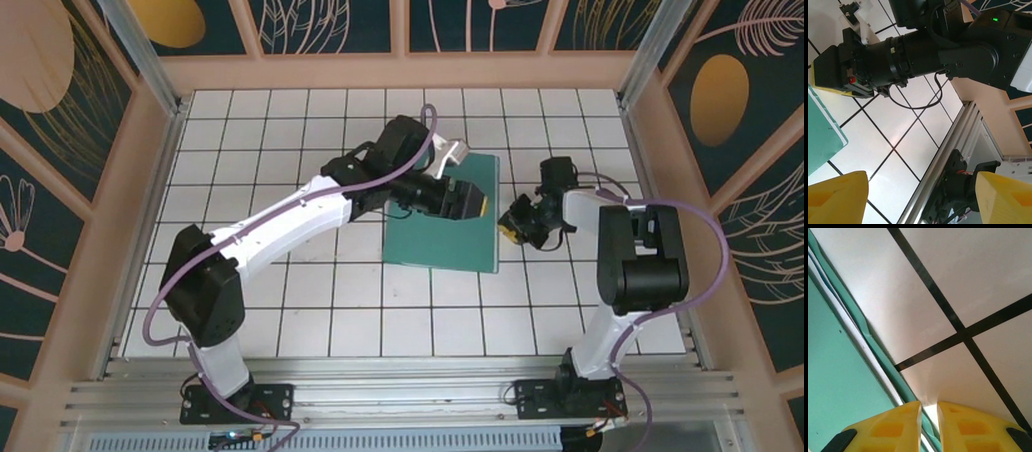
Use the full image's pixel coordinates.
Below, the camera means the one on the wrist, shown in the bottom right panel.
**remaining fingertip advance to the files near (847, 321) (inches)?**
roughly 0.8 in

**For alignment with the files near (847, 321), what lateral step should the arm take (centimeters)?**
left by 4.3 cm

